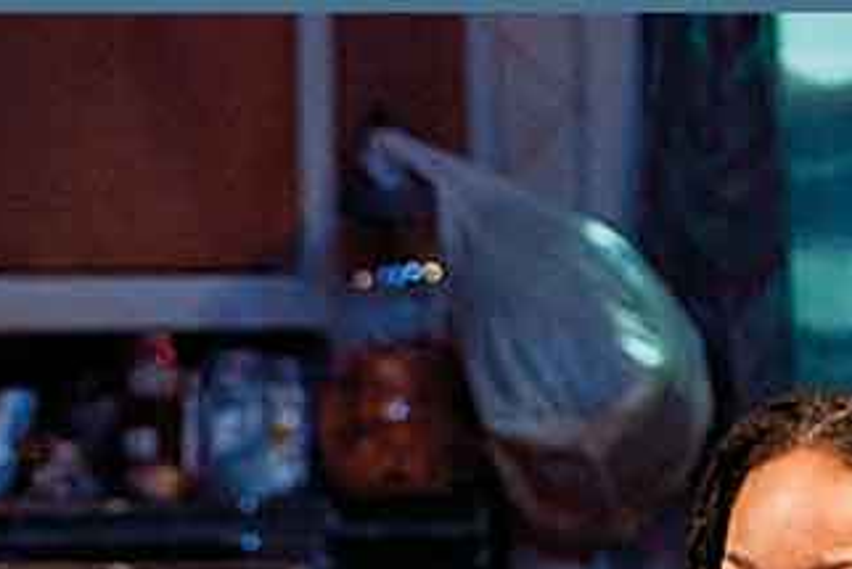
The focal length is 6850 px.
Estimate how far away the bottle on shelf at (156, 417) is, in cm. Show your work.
Edge pixels: (151, 334), (153, 500)
Real span ≈ 23.4 cm
Span in the image = √((153 − 151)² + (500 − 334)²) = 166 px
Depth = focal length × real span ÷ span in the image = 6850 × 23.4 ÷ 166 = 965.6 cm
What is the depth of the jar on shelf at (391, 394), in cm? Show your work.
Edge pixels: (372, 267), (403, 501)
Real span ≈ 33.2 cm
Span in the image = √((403 − 372)² + (501 − 267)²) = 236 px
Depth = focal length × real span ÷ span in the image = 6850 × 33.2 ÷ 236 = 963.6 cm
